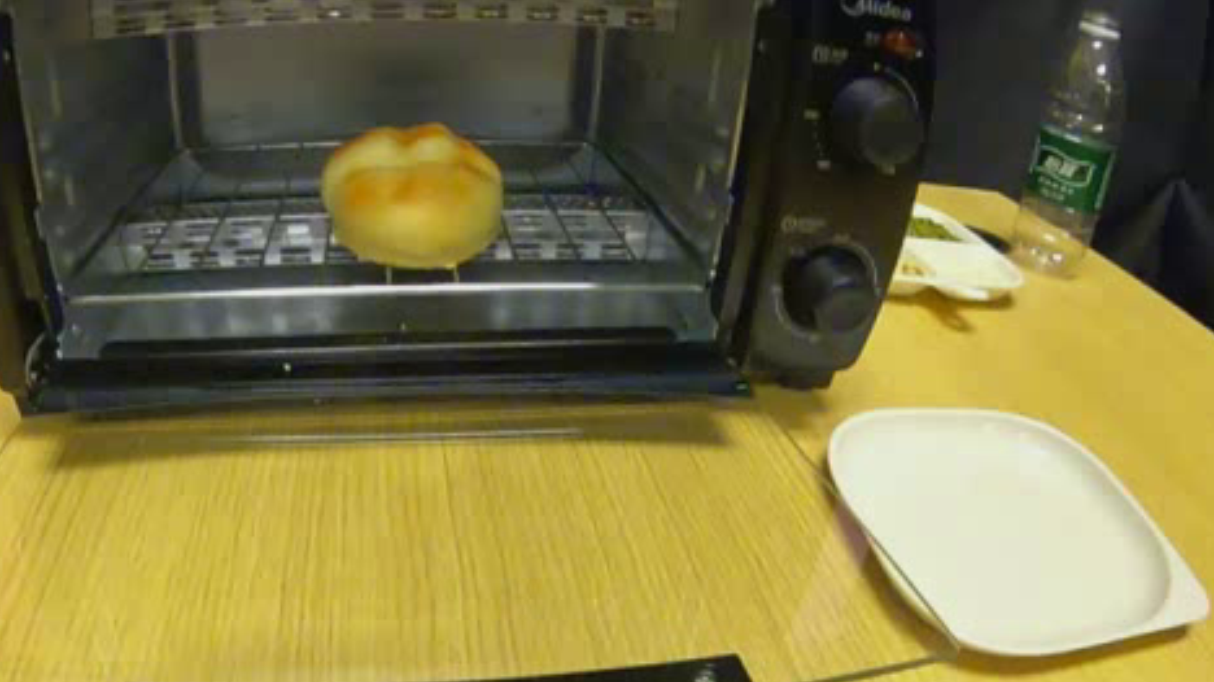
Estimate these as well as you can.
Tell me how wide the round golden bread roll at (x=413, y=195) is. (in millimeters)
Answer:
64 mm
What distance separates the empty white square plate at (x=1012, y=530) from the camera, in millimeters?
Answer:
244 mm
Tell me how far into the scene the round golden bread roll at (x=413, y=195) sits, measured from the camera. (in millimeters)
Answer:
275 mm
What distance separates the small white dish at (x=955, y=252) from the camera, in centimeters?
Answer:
42.2 cm
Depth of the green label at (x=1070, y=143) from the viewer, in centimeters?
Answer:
39.8 cm
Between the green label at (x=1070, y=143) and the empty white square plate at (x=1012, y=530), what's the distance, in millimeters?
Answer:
334 mm
